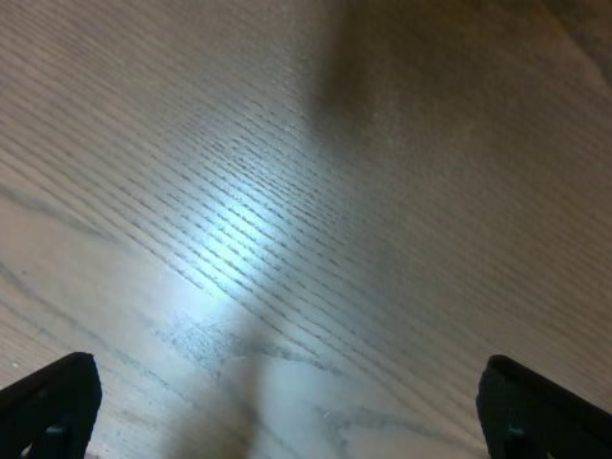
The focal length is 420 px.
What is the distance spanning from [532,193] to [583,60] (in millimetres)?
57

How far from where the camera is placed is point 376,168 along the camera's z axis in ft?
0.641

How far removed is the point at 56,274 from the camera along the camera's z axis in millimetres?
234

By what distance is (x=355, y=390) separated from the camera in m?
0.238

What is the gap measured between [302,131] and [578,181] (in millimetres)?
125

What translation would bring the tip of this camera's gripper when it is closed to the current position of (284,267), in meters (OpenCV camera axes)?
(-0.005, -0.014, 0.122)

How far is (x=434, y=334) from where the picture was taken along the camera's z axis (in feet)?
0.724

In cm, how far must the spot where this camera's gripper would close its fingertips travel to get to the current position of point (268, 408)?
17.2

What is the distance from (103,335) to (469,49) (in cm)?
24.7

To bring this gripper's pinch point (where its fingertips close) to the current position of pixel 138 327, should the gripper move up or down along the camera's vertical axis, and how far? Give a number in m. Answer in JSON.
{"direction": "down", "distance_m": 0.024}

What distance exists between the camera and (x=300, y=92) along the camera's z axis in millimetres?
188

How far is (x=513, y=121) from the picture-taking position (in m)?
0.183

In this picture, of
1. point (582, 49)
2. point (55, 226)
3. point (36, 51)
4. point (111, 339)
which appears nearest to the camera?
point (582, 49)

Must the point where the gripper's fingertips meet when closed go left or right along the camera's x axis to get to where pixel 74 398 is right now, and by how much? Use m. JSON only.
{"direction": "left", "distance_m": 0.043}

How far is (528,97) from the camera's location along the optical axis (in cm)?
17.9

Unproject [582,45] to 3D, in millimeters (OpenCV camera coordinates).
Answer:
(111, -74, 171)

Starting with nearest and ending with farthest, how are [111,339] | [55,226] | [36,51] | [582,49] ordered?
[582,49]
[36,51]
[55,226]
[111,339]

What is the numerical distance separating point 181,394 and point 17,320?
0.113m

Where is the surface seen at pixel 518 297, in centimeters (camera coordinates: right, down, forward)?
(10.5, 3.4, 20.9)

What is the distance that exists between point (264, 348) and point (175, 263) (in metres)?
0.070

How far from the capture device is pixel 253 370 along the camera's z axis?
24.1cm

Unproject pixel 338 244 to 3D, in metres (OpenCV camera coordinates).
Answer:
(0.016, 0.007, 0.210)

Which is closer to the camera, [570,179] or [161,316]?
[570,179]

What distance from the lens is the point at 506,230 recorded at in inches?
7.83

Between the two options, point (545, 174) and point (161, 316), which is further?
point (161, 316)

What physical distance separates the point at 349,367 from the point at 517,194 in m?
0.124

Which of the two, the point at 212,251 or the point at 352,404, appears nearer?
the point at 212,251
